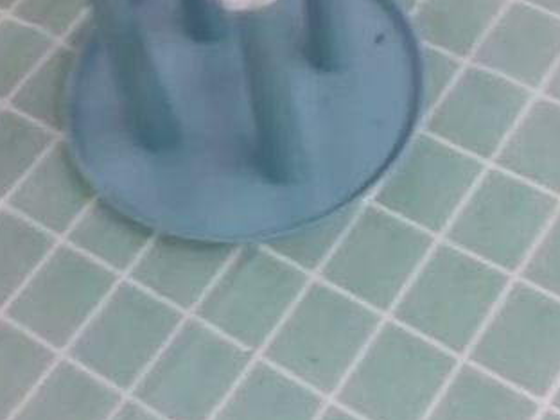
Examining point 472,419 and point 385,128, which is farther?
point 385,128

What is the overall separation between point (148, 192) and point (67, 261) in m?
0.051

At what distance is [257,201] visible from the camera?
528 mm

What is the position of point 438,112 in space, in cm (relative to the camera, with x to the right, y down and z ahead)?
(7.9, -4.9, 54.5)

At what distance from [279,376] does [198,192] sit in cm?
10.4

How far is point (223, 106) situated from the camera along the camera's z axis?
559mm

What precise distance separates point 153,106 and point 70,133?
2.15 inches

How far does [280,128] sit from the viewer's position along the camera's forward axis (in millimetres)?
499

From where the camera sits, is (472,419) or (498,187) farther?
(498,187)

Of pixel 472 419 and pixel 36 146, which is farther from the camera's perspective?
pixel 36 146

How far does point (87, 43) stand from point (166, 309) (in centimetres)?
16.3

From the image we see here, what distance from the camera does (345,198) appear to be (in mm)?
524

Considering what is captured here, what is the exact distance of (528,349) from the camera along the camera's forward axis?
47.8 centimetres

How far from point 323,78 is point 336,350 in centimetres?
15.1

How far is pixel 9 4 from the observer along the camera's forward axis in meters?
0.607

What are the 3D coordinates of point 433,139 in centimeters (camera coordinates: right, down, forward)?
(7.5, -3.5, 53.8)

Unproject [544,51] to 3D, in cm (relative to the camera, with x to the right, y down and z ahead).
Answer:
(13.4, -8.0, 55.7)

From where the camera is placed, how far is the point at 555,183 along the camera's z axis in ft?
1.702

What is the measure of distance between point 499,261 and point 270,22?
0.158 meters

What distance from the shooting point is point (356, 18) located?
57.7 centimetres

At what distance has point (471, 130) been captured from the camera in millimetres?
538
